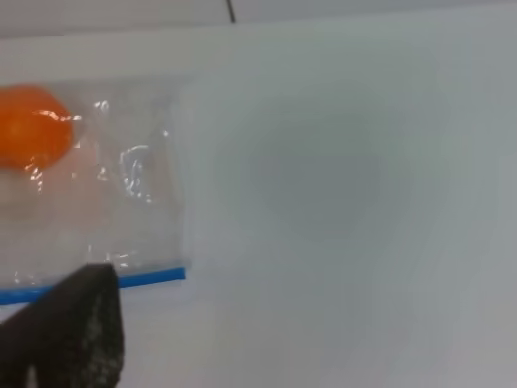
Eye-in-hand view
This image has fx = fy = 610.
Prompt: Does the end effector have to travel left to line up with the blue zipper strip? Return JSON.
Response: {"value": true}

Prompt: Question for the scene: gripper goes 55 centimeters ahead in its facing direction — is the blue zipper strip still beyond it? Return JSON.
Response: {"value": false}

